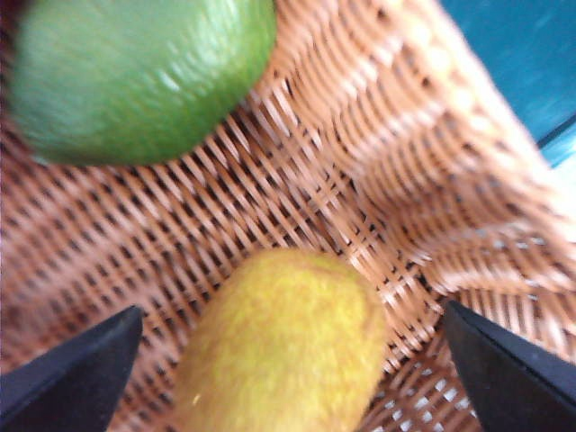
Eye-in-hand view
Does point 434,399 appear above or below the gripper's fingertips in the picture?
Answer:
below
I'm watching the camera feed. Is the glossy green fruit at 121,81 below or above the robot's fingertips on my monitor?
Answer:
above
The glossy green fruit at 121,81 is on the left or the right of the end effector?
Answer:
left
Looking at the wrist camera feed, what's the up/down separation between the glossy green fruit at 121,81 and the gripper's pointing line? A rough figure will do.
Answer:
up by 7 centimeters
